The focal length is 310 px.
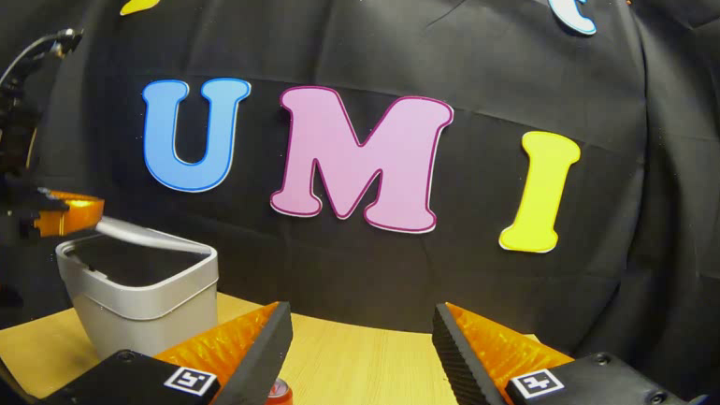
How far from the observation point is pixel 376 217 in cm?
60.2

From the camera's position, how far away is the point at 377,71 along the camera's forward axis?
553mm

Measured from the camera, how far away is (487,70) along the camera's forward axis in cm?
53.5

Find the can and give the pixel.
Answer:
(279, 402)

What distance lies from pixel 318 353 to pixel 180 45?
35.66 inches

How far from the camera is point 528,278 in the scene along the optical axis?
0.618m

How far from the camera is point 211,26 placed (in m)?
0.555

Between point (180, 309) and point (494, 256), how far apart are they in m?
0.608

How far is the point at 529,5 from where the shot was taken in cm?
49.4

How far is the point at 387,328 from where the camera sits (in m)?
0.699

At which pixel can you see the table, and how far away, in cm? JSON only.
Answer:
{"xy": [352, 376], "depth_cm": 49.9}

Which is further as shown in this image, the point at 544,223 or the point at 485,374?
the point at 544,223

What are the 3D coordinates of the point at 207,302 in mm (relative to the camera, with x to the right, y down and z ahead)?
(-223, 169, 374)

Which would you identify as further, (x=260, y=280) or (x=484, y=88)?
(x=260, y=280)

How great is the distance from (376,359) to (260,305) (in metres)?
0.343

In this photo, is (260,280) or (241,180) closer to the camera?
(241,180)

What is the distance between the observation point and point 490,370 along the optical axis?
0.255 feet

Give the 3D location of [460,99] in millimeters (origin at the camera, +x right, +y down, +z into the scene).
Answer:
(205, -235, 549)

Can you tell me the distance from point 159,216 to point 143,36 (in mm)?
590

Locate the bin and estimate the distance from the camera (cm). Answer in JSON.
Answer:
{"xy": [141, 292], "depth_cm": 24.8}
